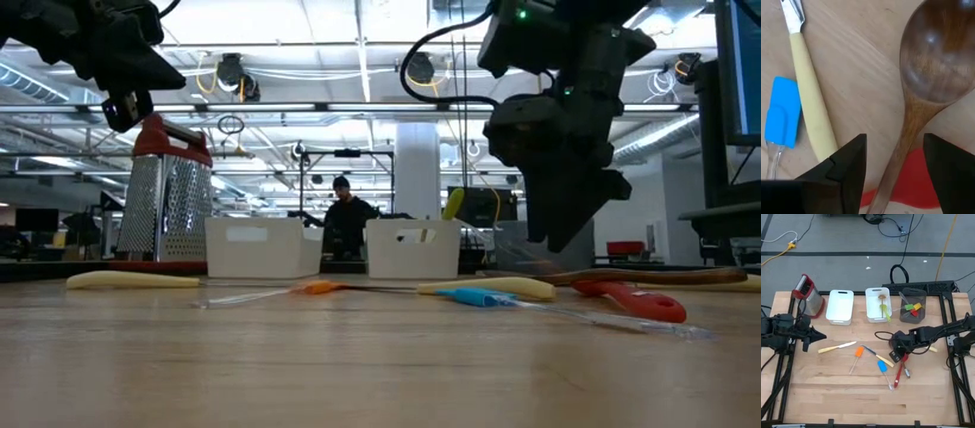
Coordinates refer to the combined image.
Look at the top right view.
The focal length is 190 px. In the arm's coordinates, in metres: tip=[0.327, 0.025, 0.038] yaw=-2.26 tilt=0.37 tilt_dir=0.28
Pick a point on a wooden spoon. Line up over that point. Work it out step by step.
Wooden spoon: pixel (940, 77)
Going straight down, the gripper lands at: (903, 128)
Error right in the picture ≈ 0.023 m
Error up in the picture ≈ 0.035 m
Picture right, in the arm's axes = (cos(yaw), sin(yaw)) = (cos(-2.26), sin(-2.26)) = (-0.636, -0.772)
Picture up, in the arm's axes = (-sin(yaw), cos(yaw)) = (0.772, -0.636)
Move = error right * picture right + error up * picture up = 0.023 * (-0.636, -0.772) + 0.035 * (0.772, -0.636) = (0.012, -0.040) m
Goal = tip + move = (0.327, 0.025) + (0.012, -0.040) = (0.339, -0.015) m
Length of the move = sqrt(0.012^2 + (-0.040)^2) = 0.042 m
Already lined up (within 0.02 m)? 0.042 >= 0.02, so no
